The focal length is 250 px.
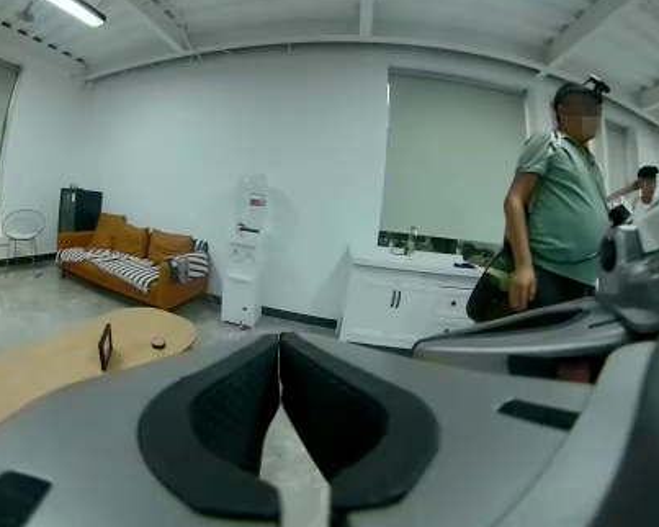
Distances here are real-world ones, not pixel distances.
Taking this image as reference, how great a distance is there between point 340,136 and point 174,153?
5.505ft

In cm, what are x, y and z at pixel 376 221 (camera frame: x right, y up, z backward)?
(40.6, 34.5, -209.1)

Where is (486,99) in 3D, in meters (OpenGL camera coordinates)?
(1.607, 1.496, -1.955)

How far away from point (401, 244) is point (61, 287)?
130.39 inches

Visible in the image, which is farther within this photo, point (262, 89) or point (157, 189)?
point (157, 189)

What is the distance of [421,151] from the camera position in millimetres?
2077

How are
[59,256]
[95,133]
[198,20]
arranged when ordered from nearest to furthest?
[198,20] < [59,256] < [95,133]

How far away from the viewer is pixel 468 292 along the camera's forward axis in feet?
5.642

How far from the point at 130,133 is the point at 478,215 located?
3772 mm

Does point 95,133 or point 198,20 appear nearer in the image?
point 198,20

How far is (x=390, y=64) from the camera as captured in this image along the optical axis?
1804 mm

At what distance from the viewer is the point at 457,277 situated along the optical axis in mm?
1700

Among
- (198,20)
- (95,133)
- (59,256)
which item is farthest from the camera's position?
(95,133)

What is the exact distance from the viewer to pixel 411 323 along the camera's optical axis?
1.769 m

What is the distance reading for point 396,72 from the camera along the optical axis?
1895 millimetres

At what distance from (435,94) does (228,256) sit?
94.18 inches

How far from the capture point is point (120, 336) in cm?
79.3

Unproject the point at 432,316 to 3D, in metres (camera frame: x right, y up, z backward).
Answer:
(0.728, -0.383, -1.758)

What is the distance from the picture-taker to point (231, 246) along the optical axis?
1.863 metres

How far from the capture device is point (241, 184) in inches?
71.82

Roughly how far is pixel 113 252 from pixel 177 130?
57.16 inches

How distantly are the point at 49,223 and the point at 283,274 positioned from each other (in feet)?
10.099
